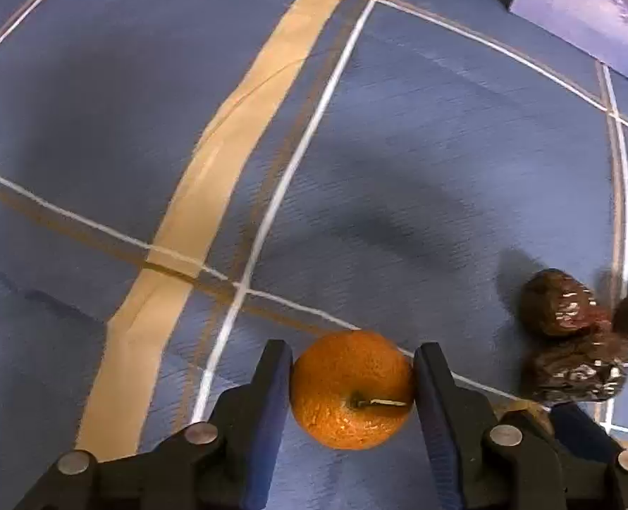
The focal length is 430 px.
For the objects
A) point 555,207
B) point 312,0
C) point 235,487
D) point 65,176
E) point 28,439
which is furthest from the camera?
point 312,0

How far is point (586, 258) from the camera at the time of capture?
0.207 metres

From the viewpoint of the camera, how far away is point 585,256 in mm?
207

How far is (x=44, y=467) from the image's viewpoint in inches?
5.51

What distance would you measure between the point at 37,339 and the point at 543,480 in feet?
0.613

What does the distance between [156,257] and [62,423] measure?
84mm

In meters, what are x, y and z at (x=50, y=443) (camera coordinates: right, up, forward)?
(-0.111, -0.079, 0.144)

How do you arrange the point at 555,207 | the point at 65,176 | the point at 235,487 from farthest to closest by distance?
the point at 555,207 → the point at 65,176 → the point at 235,487

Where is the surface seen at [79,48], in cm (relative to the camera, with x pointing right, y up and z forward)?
(-14.6, 12.3, 21.4)

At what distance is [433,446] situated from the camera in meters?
0.088

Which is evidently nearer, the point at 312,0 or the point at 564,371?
the point at 564,371

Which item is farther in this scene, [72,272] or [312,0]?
[312,0]

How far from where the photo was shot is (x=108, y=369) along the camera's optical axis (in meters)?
0.159

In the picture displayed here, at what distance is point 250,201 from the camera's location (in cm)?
19.2

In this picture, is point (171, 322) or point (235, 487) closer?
point (235, 487)

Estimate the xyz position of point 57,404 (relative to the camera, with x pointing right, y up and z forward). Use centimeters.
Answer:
(-10.8, -6.3, 15.0)

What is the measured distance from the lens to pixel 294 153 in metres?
0.203

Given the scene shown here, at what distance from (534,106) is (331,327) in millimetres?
195

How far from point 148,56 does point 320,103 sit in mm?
105

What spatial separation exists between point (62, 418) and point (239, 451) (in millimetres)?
122

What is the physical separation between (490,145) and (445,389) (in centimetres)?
17.5

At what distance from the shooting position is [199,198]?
7.47 inches

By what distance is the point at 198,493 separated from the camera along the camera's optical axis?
0.217 feet
